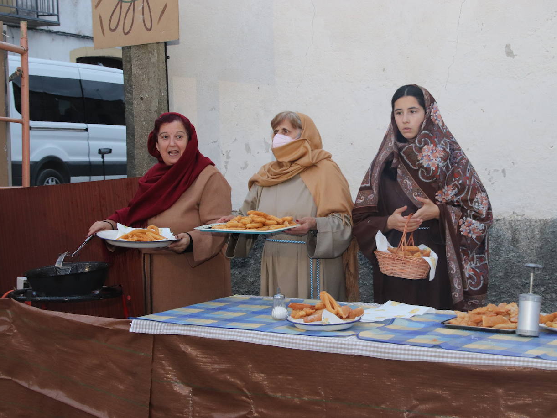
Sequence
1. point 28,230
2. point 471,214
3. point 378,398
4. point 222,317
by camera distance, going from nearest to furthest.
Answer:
point 378,398 < point 222,317 < point 471,214 < point 28,230

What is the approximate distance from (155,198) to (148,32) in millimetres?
1747

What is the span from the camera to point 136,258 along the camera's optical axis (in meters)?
3.75

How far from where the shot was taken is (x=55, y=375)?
3.08 meters

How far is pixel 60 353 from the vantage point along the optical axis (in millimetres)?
3058

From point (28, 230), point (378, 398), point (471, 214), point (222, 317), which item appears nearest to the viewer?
point (378, 398)

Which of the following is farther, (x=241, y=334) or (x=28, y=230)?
(x=28, y=230)

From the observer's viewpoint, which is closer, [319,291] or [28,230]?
[319,291]

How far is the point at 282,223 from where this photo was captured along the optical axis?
10.3ft

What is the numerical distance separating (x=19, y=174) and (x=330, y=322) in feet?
25.9

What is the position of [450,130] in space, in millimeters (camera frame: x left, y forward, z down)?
(-1158, 4207, -525)

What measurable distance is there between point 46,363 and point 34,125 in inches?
289

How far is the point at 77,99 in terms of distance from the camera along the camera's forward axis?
10.1 metres

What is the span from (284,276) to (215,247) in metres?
0.44

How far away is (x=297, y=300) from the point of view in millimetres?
3138

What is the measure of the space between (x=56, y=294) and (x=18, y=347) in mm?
332

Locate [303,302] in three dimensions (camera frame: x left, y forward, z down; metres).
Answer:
(-0.12, 3.11, 0.46)

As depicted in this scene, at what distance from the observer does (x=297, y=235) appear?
3.41m

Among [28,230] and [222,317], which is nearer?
[222,317]

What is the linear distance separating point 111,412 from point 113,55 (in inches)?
514

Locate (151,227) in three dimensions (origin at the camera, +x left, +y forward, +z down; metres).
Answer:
(0.69, 3.43, 0.10)

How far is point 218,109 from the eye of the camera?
17.3ft

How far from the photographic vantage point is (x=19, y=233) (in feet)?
15.5
